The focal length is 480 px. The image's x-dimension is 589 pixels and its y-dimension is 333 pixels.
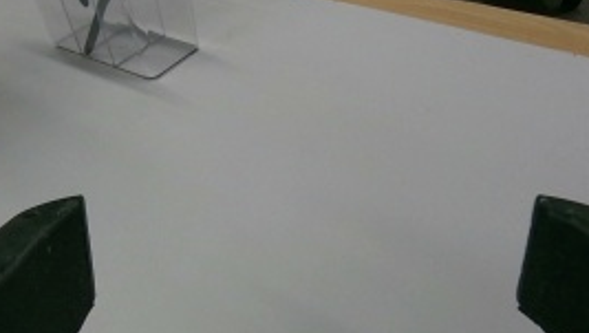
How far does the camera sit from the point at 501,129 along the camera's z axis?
309 millimetres

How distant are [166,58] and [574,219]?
33.7 cm

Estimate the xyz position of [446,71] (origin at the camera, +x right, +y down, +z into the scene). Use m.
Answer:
(0.110, -0.069, 0.360)

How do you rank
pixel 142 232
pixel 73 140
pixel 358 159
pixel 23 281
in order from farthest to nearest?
pixel 73 140, pixel 358 159, pixel 142 232, pixel 23 281

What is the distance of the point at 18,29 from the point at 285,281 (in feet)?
1.249

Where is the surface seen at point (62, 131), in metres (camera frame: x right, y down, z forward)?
(-0.161, -0.024, 0.322)

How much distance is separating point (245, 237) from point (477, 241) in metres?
0.117

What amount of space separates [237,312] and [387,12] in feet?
1.157

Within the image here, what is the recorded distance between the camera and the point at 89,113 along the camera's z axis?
337mm

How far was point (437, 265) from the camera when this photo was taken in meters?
0.234

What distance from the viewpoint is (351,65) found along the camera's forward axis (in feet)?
1.221

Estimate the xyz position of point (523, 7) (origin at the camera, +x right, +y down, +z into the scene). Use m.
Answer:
(0.791, -0.549, 1.732)

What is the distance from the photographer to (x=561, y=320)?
8.6cm

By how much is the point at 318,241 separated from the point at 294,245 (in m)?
0.013

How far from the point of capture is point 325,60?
14.85 inches

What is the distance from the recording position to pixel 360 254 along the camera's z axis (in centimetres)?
24.0

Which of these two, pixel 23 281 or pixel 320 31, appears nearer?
pixel 23 281

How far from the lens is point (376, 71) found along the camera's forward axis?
14.32 inches

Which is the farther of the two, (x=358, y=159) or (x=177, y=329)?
(x=358, y=159)

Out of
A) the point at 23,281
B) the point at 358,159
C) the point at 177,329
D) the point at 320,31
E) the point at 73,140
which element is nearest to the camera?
the point at 23,281

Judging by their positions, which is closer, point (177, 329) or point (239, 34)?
point (177, 329)

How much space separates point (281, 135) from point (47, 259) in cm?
24.2

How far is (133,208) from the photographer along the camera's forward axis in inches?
10.52
